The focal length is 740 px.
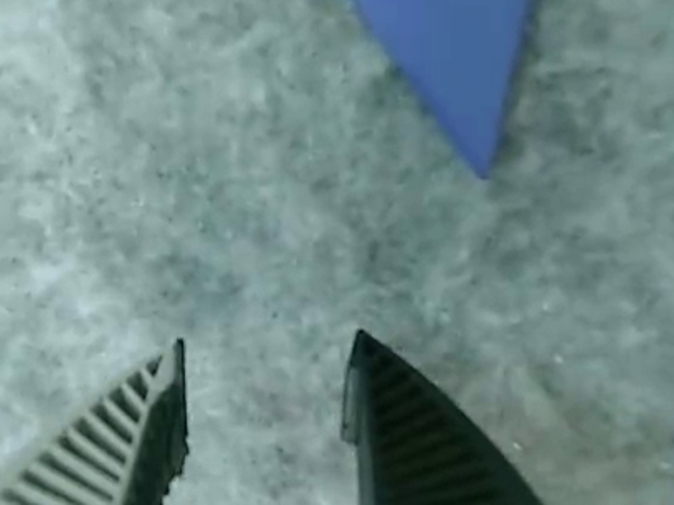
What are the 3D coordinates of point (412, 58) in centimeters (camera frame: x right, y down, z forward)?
(1.0, -2.7, 10.7)

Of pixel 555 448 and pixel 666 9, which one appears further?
pixel 555 448

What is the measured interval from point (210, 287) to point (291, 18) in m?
0.044

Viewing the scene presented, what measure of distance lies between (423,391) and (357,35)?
0.054m

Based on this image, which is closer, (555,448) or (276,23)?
(276,23)

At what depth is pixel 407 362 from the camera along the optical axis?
12.0 cm

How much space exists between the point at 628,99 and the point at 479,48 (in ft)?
0.094

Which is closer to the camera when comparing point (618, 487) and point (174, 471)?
point (174, 471)

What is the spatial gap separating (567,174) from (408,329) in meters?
0.035

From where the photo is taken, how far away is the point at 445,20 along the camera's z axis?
105 millimetres

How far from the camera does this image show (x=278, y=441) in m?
0.132

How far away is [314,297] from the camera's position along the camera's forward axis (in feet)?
0.411

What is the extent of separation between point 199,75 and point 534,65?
0.166ft

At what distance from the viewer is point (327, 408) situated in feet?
0.431

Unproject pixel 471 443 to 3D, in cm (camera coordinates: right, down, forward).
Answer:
(1.8, 2.6, 10.2)

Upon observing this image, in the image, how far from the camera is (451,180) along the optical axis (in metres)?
0.121

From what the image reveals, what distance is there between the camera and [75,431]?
0.098m

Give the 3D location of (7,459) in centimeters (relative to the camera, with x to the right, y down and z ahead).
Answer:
(-5.9, 3.7, 12.9)

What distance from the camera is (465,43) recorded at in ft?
0.348

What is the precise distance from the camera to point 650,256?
0.420ft

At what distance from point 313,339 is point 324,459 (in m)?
0.024
